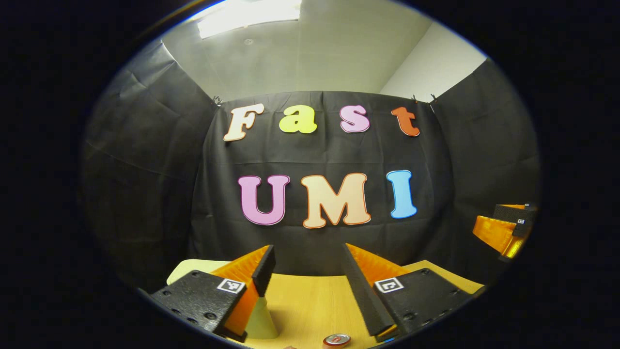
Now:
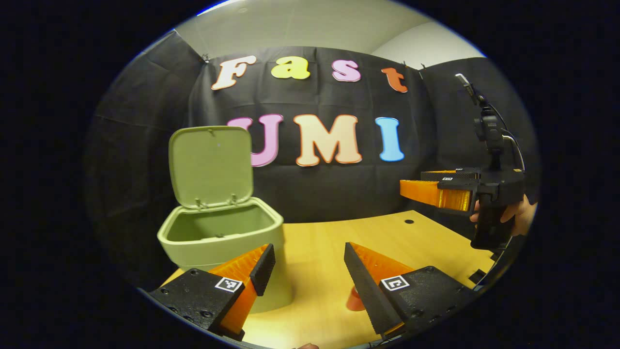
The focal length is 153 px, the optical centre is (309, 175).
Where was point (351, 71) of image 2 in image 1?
[360, 119]
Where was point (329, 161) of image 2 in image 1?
[336, 223]
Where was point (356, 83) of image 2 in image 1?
[365, 133]
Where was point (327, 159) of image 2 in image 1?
[334, 221]
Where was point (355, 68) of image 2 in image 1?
[364, 114]
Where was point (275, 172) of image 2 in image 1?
[283, 232]
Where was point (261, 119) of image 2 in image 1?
[269, 180]
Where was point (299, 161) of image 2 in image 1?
[306, 223]
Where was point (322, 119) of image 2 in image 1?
[330, 180]
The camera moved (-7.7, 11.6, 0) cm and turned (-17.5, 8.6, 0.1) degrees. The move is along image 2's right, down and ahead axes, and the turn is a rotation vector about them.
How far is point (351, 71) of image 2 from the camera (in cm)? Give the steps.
Same point in image 1: (360, 119)
Lens distortion: too large to triangulate
Depth by eye ~ 71.9 cm
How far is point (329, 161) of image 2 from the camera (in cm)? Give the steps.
Same point in image 1: (336, 223)
Lens distortion: too large to triangulate
Depth by eye ~ 75.8 cm
